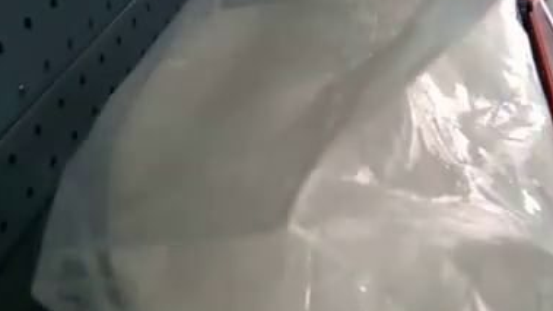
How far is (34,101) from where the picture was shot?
0.912ft

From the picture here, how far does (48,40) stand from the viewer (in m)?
0.29

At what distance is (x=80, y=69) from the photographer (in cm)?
31.3

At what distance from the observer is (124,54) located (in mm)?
358

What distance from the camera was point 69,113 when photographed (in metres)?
0.30

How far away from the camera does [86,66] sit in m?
0.32
